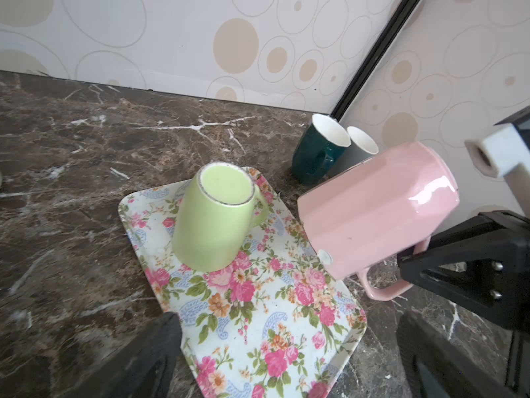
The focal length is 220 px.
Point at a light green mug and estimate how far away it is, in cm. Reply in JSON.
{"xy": [216, 220], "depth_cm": 20.8}
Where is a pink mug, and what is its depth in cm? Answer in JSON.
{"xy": [375, 212], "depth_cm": 16.9}
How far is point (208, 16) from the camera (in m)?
0.42
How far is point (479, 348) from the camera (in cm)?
40.8
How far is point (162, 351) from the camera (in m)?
0.08
